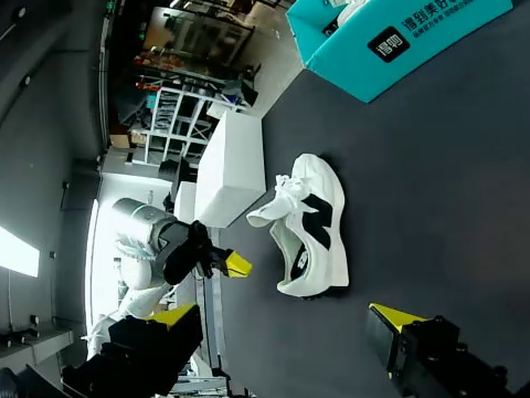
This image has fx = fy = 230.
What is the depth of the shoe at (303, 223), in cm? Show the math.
Actual size ≈ 23.1 cm
Opposite edges: (283, 176), (330, 286)
Size in pixels = √((330 − 283)² + (286 − 176)²) = 120 px
Distance from the camera = focal length × actual size / size in pixels = 230 × 23.1 / 120 = 44.3 cm
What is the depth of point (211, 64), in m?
2.98
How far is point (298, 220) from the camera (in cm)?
39.5
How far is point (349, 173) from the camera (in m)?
0.42
